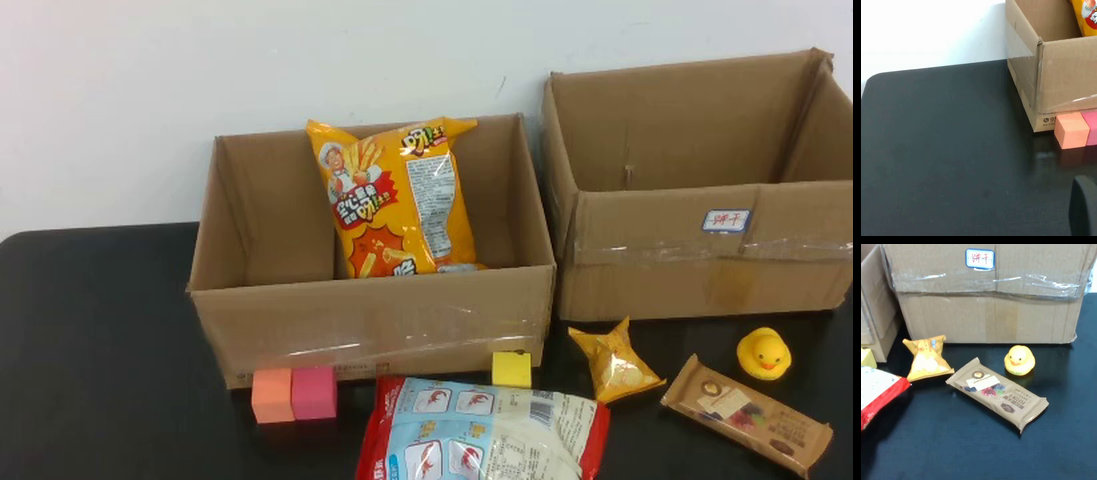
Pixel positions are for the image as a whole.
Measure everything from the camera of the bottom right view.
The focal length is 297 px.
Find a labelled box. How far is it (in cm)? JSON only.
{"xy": [992, 298], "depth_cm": 44.6}
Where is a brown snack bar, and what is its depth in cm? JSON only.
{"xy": [997, 394], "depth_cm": 40.4}
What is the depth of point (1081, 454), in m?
0.360
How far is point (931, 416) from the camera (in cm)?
39.9
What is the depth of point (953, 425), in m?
0.389
